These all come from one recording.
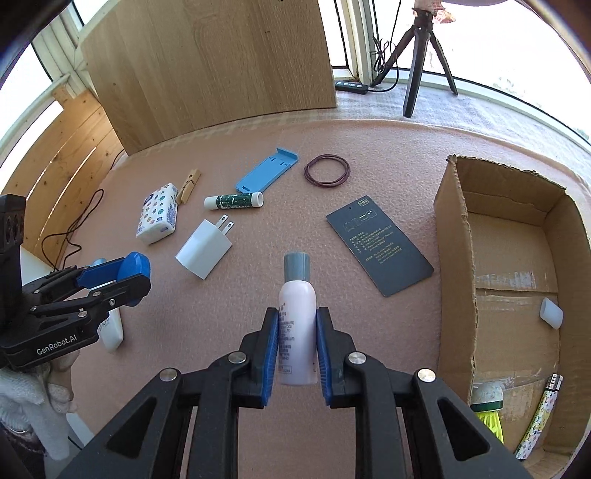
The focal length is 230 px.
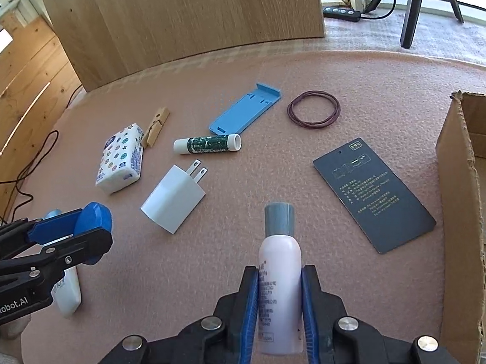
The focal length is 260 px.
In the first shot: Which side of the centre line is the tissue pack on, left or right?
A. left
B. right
A
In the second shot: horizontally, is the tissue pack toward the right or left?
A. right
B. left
B
